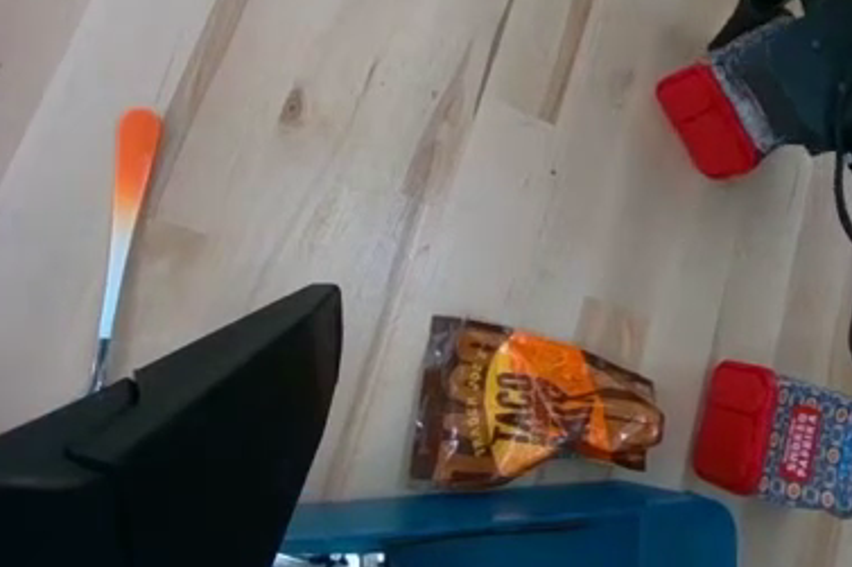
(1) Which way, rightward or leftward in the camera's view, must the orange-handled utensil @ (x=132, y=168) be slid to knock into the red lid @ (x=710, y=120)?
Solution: rightward
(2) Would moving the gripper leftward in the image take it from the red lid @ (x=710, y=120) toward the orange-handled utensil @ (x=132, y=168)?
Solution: yes
